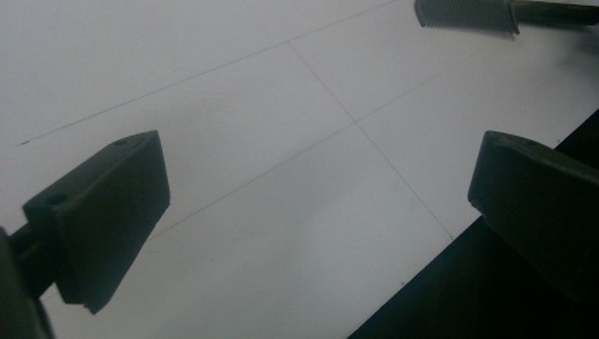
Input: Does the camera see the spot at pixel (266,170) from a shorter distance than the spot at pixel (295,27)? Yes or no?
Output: yes
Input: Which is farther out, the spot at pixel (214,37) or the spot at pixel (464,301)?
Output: The more distant is the spot at pixel (214,37).
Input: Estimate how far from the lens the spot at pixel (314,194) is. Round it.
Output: Roughly 8 inches.
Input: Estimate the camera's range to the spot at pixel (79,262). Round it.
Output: Estimated at 2 inches.
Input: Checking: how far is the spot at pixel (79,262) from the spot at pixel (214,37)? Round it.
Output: Around 9 inches, point to point.
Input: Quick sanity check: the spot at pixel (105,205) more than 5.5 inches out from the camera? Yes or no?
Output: no
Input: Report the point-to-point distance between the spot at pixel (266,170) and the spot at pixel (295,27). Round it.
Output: About 6 inches, straight-line.
